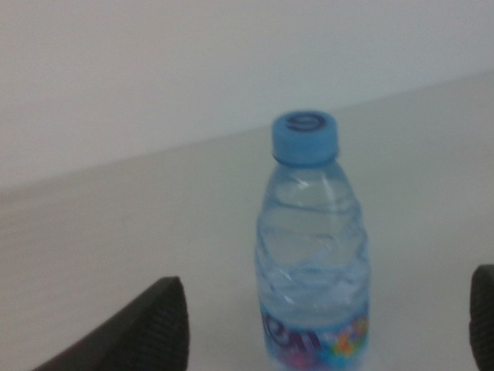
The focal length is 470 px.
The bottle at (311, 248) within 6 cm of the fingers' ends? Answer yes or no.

no

